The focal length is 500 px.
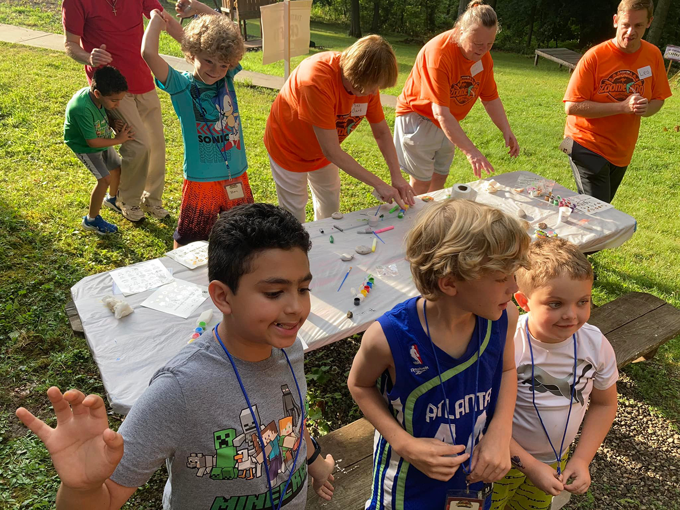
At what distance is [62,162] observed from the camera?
5688 millimetres

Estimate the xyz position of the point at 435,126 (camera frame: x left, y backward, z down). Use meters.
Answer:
(-0.77, -4.01, -1.04)

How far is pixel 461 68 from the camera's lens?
146 inches

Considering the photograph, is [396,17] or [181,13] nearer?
[181,13]

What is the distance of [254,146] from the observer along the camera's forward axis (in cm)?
662

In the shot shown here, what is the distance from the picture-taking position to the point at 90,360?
3164mm

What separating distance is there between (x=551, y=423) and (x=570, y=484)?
209 millimetres

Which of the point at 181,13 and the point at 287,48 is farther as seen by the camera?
the point at 287,48

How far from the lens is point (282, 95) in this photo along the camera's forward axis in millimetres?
3334

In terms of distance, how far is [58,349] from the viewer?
3.23 meters

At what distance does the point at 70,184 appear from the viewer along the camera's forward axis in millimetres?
5234

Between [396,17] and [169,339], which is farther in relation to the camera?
[396,17]

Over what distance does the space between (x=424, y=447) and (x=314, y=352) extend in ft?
6.75

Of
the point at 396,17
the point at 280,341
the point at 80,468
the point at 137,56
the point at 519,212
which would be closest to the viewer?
the point at 80,468

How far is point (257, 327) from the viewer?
1.28 metres

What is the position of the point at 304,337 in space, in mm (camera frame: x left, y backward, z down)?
(158, -2223, 370)

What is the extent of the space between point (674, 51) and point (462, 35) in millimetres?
6059

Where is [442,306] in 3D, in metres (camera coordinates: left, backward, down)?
(-0.32, -1.53, 0.16)

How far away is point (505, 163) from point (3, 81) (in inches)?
300

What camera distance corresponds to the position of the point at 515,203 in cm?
358

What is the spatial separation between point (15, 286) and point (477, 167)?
3.49 m

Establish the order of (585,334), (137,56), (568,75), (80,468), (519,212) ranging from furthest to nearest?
(568,75) > (137,56) > (519,212) > (585,334) > (80,468)

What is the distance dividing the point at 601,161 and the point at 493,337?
2.96 meters
